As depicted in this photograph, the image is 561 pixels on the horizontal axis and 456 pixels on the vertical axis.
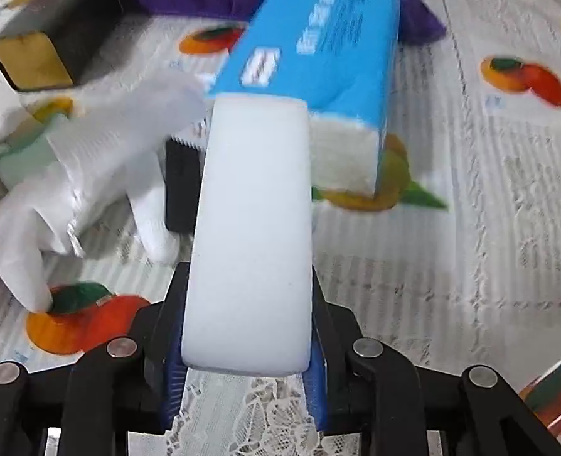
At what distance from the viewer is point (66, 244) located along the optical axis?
0.18 meters

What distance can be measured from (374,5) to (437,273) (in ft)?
0.52

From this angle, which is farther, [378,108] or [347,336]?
[378,108]

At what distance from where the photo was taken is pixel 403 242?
19.1cm

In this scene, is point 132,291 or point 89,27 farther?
point 89,27

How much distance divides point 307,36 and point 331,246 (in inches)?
4.35

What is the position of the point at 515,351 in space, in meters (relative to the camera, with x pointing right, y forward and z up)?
(0.114, 0.156, -0.063)

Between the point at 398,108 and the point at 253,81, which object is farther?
the point at 398,108

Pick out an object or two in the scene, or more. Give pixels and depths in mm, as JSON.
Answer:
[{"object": "white sponge block", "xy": [253, 233], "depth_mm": 93}, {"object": "white glove", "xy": [86, 176], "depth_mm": 186}, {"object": "blue tissue pack", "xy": [319, 63], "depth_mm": 177}]

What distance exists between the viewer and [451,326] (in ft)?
0.55

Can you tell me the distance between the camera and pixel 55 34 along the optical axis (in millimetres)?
233

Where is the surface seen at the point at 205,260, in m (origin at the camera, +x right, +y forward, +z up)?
(-0.018, 0.090, -0.008)

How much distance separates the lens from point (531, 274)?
0.17 metres

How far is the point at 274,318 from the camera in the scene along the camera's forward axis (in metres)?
0.09

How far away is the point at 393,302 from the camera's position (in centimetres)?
17.6

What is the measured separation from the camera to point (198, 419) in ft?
0.51

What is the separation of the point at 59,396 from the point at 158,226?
0.461ft

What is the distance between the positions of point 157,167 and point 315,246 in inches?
4.13
